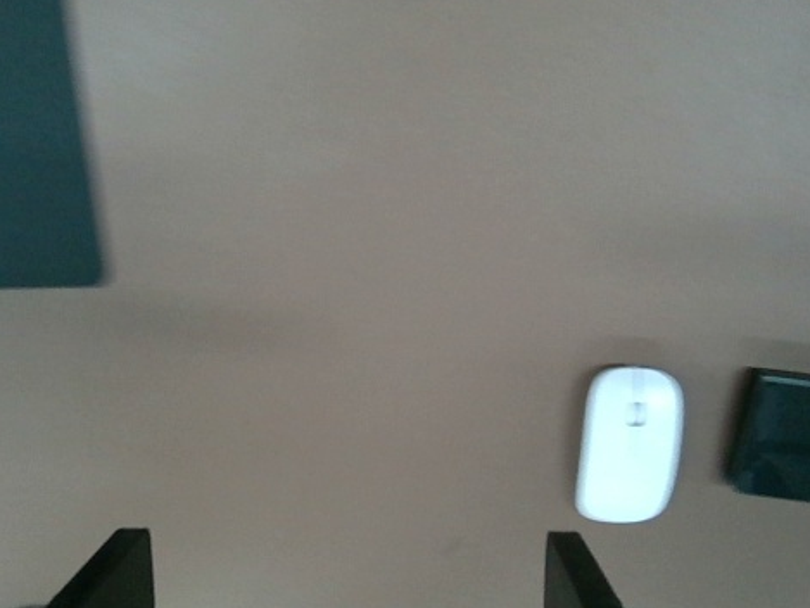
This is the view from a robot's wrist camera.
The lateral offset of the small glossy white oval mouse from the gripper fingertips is 16.6 centimeters right.
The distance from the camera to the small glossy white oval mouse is 42.3 centimeters.
